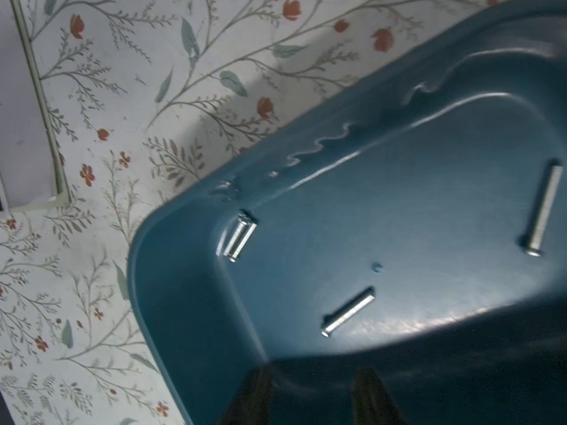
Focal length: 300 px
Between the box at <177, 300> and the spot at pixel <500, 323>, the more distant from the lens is the box at <177, 300>.
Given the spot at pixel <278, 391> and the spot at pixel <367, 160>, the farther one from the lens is the spot at pixel <278, 391>.
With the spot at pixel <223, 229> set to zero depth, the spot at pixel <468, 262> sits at -6 cm.
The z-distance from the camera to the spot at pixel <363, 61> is 17 cm.
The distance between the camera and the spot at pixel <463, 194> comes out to 15 cm.
